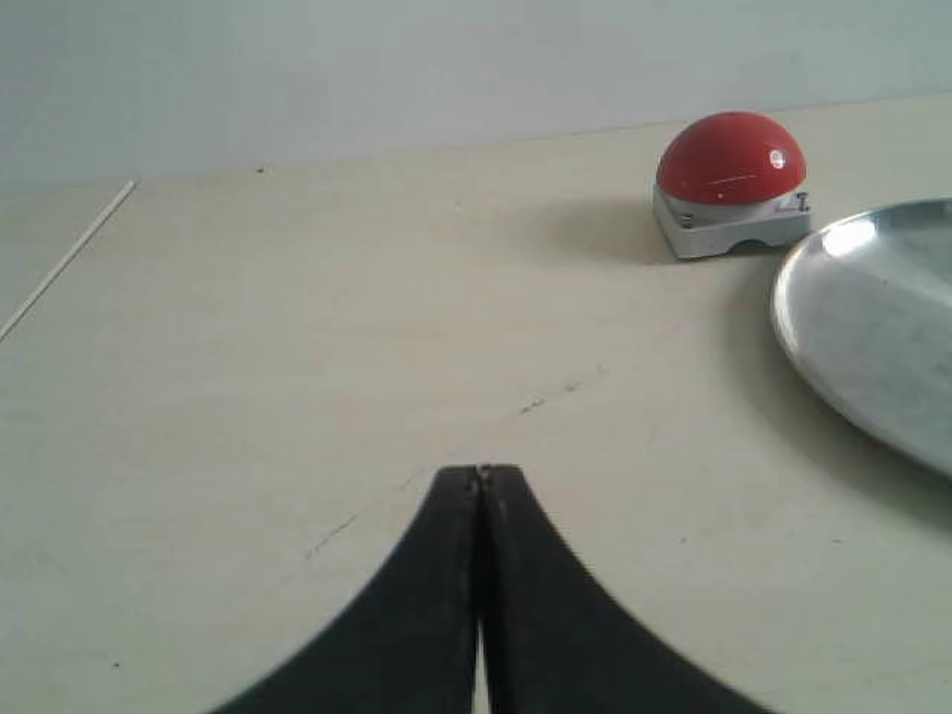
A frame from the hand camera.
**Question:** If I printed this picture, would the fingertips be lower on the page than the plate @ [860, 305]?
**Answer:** Yes.

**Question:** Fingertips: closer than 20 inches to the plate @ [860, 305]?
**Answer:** Yes.

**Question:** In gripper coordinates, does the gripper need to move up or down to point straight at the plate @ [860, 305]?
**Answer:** Down.

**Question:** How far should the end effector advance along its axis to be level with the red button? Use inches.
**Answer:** Approx. 14.3 inches.

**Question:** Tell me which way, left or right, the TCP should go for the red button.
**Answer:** Right.

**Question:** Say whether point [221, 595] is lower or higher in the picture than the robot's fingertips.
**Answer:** Lower.

